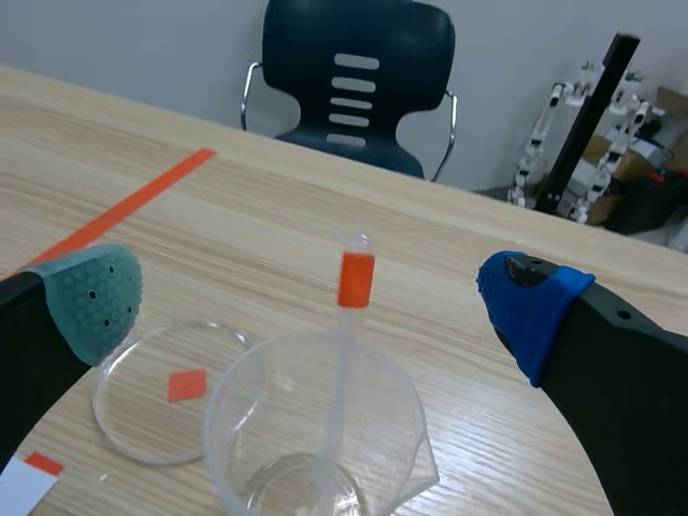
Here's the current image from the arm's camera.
Give the depth of pixel (436,44) relative to the camera. Answer in centimeters. Digits only. 96.4
pixel (618,25) or pixel (361,139) nearer to camera pixel (361,139)
Which is nearer to us in this shot, pixel (327,70) or pixel (65,348)? pixel (65,348)
